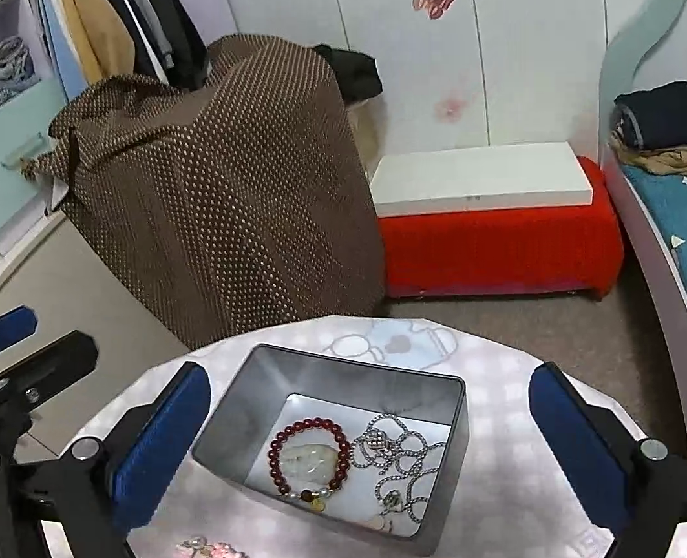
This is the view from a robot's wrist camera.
Operator: how far away is the white box at <485, 176> from the camera in this shot
Robot: 104.3 cm
Operator: How much greater is the camera distance to the spot at pixel <586, 59> than to the grey metal box at <344, 506>?
Robot: 65.1 cm
Operator: Do you think the spot at pixel <216, 95> or the spot at pixel <441, 382> is closer to the camera?
Robot: the spot at pixel <441, 382>
Operator: Which is closer: the spot at pixel <567, 72>, the spot at pixel <123, 442>?
Robot: the spot at pixel <123, 442>
Operator: Depth estimate for the spot at pixel <256, 231>, please.
Robot: 63.6 cm
Operator: Find the depth of the spot at pixel <537, 299>.
Robot: 114.5 cm
